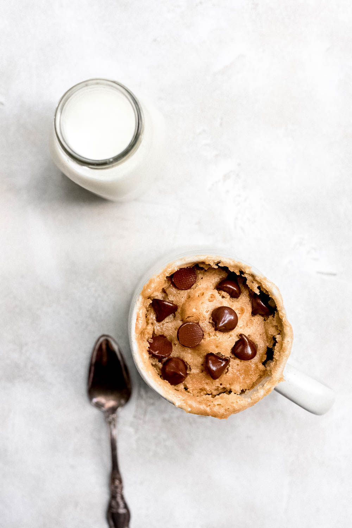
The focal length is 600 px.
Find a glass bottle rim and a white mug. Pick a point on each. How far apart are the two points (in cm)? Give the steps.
Glass bottle rim: at (119, 155), depth ≈ 30.3 cm
White mug: at (291, 375), depth ≈ 31.5 cm
Difference across the image ≈ 14.5 cm
Depth difference = 31.5 - 30.3 = 1.2 cm
Distance = sqrt(difference across the image^2 + depth difference^2) = sqrt(14.5^2 + 1.2^2) = 14.5 cm
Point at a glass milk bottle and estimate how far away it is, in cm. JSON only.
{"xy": [107, 139], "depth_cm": 32.2}
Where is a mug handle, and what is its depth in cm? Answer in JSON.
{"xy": [306, 391], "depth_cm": 31.6}
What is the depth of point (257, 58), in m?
0.38
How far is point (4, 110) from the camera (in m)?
0.37
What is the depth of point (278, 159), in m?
0.38
